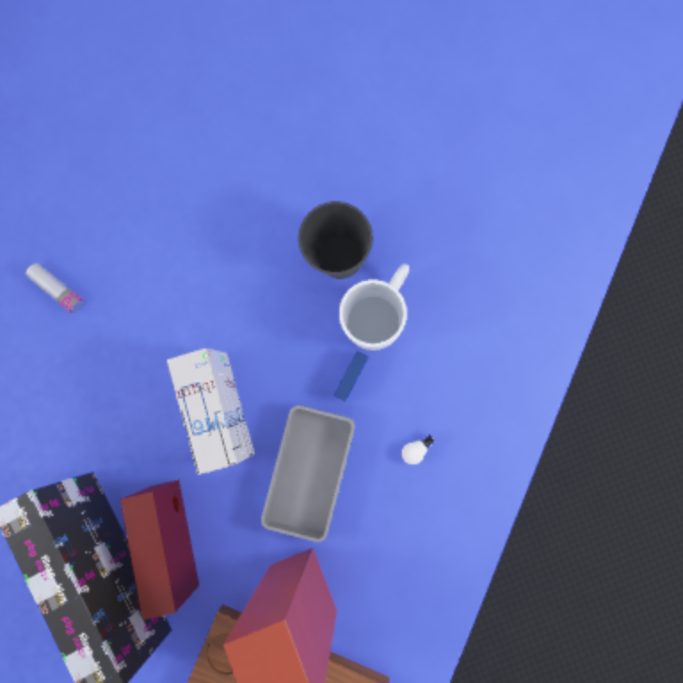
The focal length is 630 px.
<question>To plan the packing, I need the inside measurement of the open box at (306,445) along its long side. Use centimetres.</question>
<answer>13.5</answer>
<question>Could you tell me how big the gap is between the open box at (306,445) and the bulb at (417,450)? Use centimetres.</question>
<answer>6.0</answer>
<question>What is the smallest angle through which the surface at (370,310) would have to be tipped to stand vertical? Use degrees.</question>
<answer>90</answer>
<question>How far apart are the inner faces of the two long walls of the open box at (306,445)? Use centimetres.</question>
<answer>6.9</answer>
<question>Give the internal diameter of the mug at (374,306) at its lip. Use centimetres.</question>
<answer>6.4</answer>
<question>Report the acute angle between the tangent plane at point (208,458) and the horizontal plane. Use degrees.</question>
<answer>0</answer>
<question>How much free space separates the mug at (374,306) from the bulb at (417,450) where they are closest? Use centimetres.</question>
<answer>11.2</answer>
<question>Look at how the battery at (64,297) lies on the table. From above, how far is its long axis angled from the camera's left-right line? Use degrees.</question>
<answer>39</answer>
